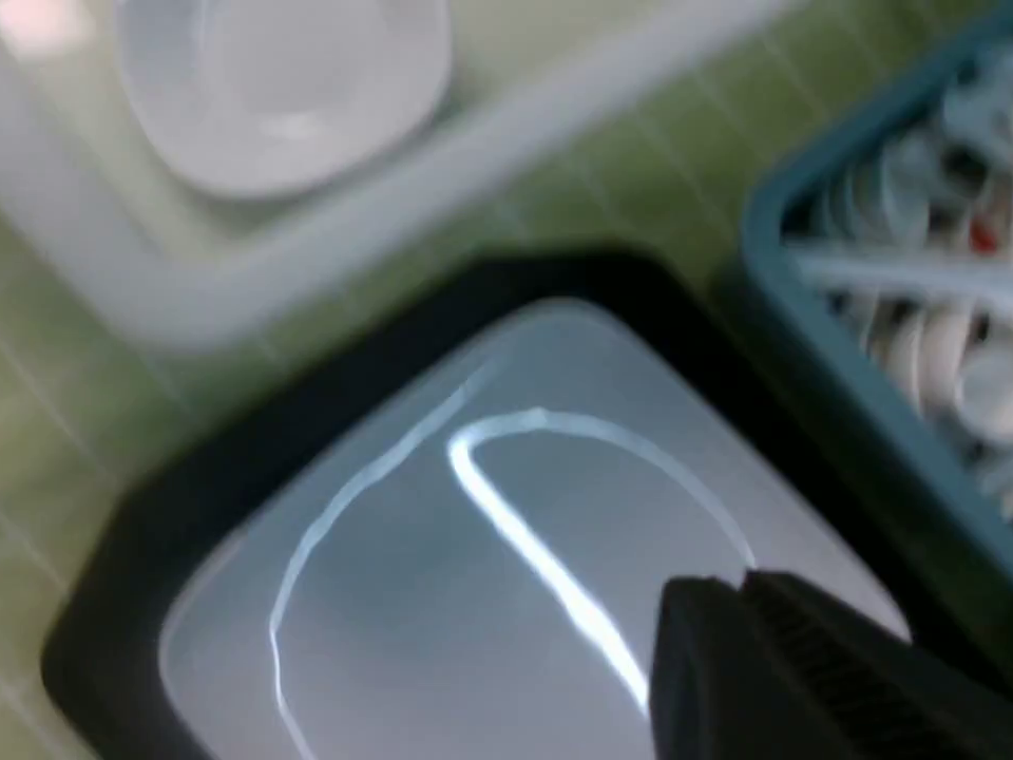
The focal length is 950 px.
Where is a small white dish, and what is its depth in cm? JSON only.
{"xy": [279, 86], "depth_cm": 39.1}
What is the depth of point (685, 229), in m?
0.416
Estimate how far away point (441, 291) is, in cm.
37.1
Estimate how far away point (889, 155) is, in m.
0.373
